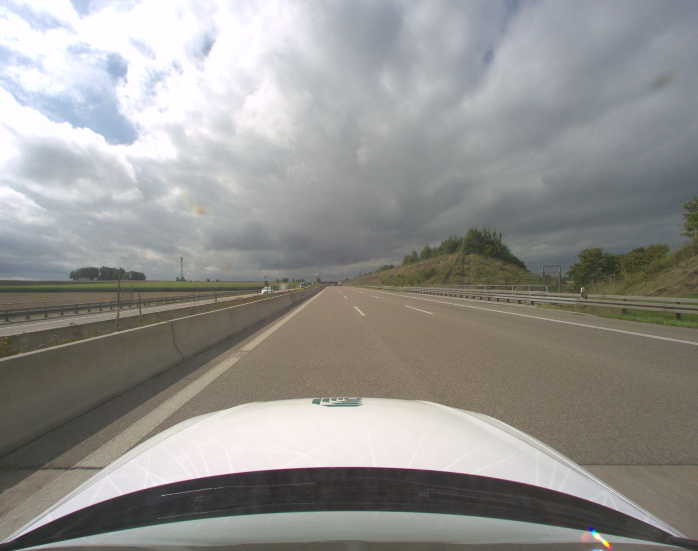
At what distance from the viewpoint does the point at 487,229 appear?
220ft

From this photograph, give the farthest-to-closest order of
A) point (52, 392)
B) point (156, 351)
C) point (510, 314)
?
point (510, 314) > point (156, 351) > point (52, 392)

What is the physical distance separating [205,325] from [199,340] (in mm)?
609

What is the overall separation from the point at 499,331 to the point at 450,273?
48463 mm

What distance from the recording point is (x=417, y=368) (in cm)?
561

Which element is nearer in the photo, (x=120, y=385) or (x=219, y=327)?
(x=120, y=385)

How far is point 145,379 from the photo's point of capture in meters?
4.66

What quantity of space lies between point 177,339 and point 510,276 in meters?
60.2

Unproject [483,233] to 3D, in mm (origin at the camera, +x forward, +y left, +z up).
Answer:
(67647, -28584, 8994)

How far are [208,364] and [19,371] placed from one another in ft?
9.49

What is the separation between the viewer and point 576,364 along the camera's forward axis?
5.87 metres

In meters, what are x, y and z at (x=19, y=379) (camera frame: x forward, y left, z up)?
(2.93, 3.39, -1.05)

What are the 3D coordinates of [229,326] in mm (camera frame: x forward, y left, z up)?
(9064, 3664, -1524)

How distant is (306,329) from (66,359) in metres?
7.09

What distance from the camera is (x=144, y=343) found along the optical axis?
16.4 feet

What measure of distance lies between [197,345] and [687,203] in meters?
39.4

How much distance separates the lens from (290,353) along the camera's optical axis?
22.0 ft

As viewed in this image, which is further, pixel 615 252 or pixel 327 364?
pixel 615 252

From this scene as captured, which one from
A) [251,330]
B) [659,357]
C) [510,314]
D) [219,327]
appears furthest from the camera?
[510,314]

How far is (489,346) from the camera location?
7406mm

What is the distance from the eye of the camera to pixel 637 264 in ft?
73.3

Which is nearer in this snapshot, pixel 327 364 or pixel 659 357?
pixel 327 364

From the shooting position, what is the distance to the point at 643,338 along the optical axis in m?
8.68
